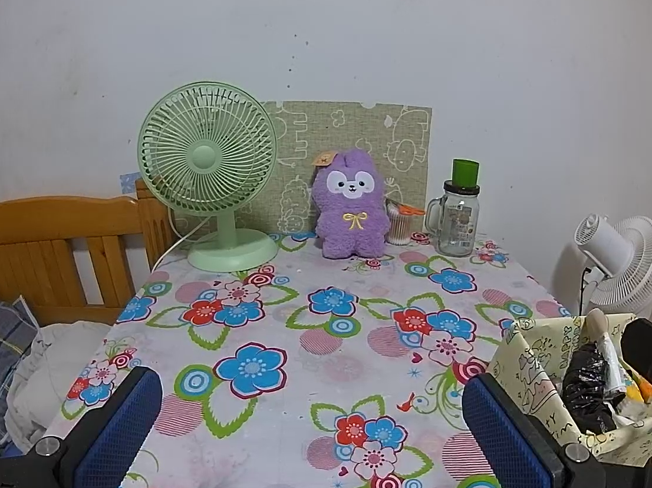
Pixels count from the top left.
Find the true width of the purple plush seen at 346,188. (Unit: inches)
5.0 in
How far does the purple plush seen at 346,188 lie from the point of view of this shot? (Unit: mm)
663 mm
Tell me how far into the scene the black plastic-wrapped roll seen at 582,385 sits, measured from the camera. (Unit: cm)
23.9 cm
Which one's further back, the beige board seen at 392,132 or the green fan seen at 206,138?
the beige board
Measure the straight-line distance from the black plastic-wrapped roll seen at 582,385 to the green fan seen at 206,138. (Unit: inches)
21.4 in
